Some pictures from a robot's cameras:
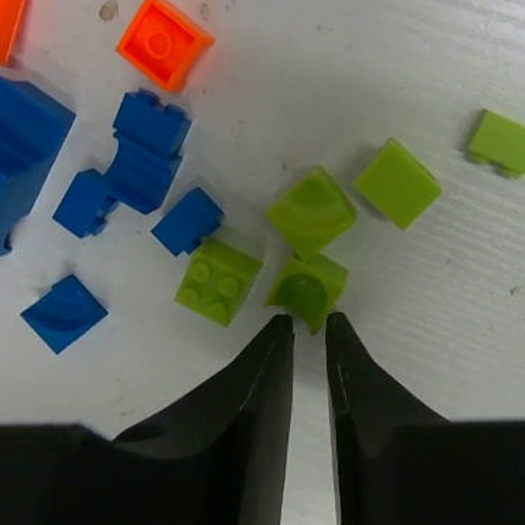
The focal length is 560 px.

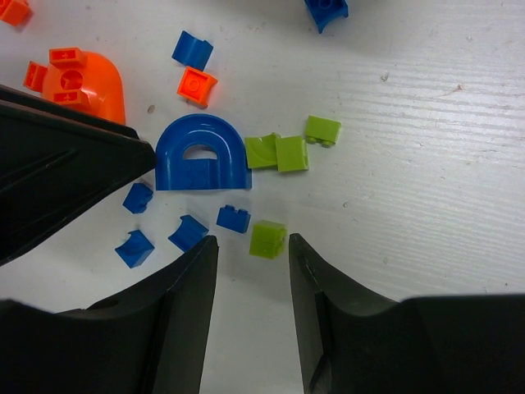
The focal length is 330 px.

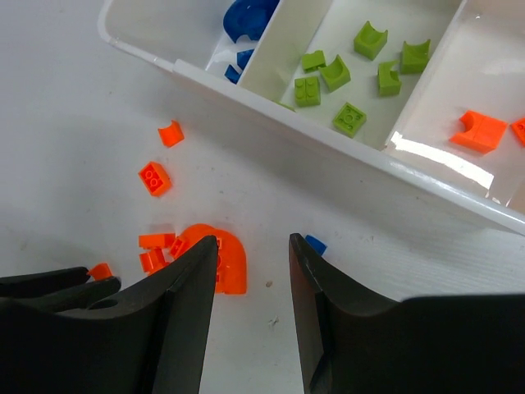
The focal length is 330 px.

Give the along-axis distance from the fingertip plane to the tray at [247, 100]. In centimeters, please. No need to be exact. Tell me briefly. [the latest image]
The tray at [247, 100]: 5 centimeters.

